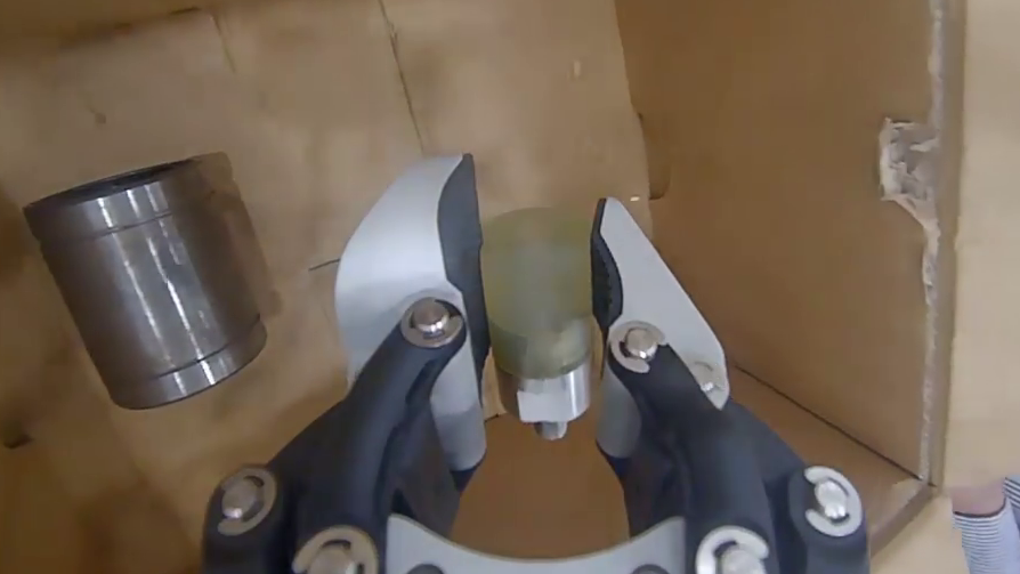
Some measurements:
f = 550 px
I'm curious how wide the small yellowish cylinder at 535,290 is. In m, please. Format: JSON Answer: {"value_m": 0.021}
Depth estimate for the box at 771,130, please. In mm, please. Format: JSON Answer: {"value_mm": 211}
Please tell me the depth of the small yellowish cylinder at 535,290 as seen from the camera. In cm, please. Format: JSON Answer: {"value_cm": 11.0}
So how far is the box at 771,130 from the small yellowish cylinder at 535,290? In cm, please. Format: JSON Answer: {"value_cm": 14.3}
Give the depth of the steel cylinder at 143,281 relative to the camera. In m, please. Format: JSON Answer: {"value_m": 0.160}
